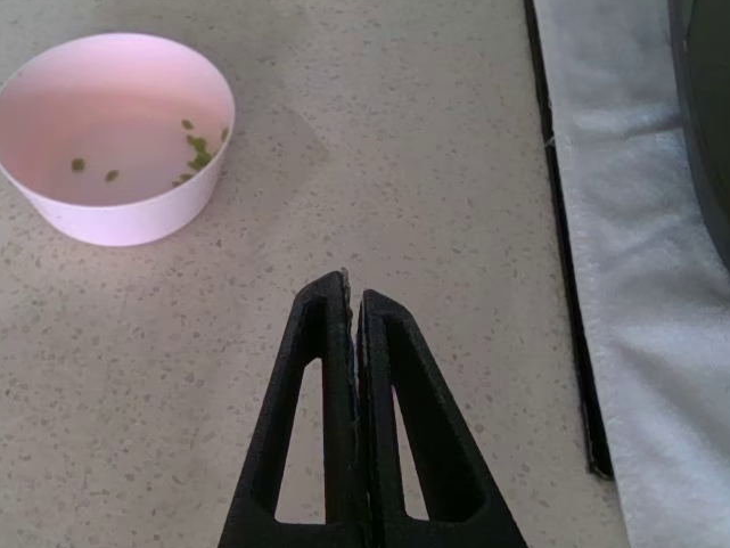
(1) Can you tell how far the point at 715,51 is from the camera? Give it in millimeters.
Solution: 319 millimeters
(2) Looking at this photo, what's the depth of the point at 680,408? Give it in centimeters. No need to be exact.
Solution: 34 centimeters
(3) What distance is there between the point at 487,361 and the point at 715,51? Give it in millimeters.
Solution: 153 millimeters
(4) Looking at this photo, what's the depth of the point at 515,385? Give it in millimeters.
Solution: 339 millimeters
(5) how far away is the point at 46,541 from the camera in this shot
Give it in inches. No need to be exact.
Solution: 11 inches
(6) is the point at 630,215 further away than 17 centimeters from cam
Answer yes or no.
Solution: Yes
